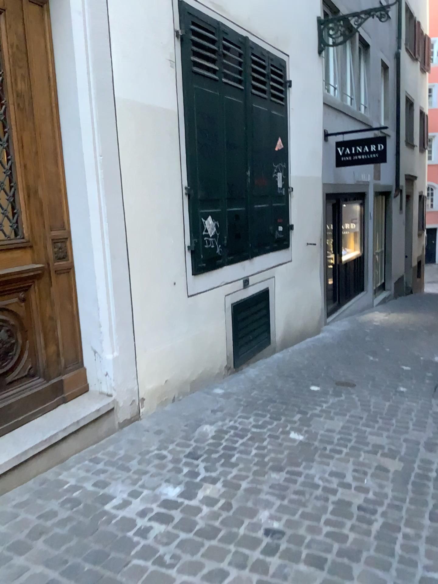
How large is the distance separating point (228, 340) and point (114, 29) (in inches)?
104

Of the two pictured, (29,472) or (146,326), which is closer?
(29,472)

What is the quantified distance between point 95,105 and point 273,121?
101 inches

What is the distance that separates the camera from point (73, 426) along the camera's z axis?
2742mm

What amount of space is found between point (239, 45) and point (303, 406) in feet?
10.1

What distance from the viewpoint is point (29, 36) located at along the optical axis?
8.69 feet

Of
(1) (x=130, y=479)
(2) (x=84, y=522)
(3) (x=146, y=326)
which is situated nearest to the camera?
(2) (x=84, y=522)

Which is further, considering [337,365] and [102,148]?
[337,365]

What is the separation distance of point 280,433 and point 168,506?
111cm

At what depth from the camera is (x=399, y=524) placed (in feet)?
7.24

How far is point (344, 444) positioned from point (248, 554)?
4.29 ft

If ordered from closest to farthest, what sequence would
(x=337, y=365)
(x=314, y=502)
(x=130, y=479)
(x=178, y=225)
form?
1. (x=314, y=502)
2. (x=130, y=479)
3. (x=178, y=225)
4. (x=337, y=365)

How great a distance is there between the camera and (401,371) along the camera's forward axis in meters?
4.77

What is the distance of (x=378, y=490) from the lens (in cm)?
252

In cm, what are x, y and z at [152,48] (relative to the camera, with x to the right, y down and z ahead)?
(-43, -158, 324)

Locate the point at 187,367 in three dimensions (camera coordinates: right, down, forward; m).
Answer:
(-0.24, 0.64, 3.83)

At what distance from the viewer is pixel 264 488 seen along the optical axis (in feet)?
8.14

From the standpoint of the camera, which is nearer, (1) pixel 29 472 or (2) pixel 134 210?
(1) pixel 29 472

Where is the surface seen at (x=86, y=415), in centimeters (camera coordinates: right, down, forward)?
(-77, 76, 287)

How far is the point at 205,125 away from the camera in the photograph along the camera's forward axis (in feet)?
12.5

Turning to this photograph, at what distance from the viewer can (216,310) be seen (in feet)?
13.9

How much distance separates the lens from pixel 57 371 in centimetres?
296

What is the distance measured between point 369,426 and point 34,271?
243 cm
